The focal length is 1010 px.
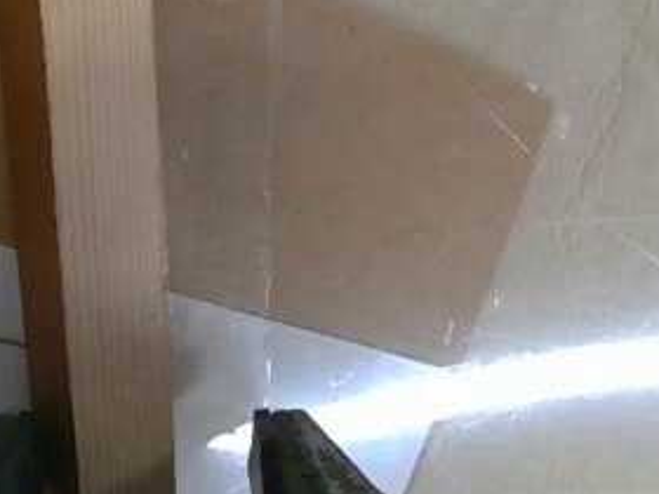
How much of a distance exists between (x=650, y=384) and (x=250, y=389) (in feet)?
0.339

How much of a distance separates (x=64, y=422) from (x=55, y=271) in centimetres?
2.2

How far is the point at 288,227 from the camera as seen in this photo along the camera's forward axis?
16.7 cm

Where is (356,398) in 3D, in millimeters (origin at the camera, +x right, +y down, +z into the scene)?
(4, 27, 182)

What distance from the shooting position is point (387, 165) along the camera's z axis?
175 mm

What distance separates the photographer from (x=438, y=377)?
0.193 m

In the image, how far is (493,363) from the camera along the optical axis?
202 millimetres

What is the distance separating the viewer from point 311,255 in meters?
0.170

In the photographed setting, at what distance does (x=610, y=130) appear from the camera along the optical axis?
205mm

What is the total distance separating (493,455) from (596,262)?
0.044 m

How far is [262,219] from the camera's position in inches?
6.44

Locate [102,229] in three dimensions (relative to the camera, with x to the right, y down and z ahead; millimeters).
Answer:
(-30, -2, 128)

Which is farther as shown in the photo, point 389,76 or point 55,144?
point 389,76

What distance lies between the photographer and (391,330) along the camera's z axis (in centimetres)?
18.3

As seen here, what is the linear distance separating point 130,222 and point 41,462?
37 millimetres

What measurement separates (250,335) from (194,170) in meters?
0.030

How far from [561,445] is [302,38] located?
4.27 inches

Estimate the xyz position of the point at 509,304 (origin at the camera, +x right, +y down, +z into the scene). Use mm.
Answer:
(34, 11, 201)

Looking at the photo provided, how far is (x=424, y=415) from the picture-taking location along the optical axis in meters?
0.193
